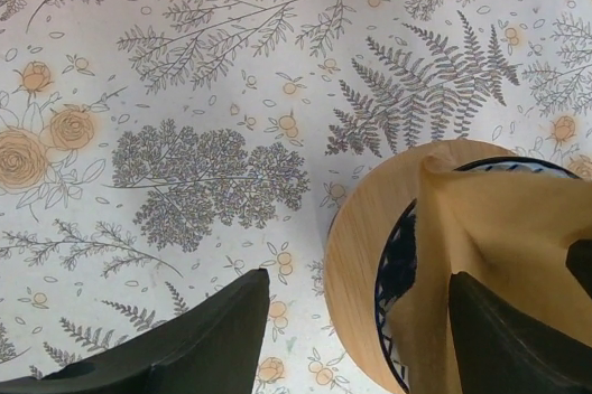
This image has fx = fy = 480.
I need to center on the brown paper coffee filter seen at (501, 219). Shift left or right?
right
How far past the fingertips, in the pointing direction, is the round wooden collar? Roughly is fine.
59 mm
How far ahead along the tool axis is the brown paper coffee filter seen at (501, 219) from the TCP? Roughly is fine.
8 mm
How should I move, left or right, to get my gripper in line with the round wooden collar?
right
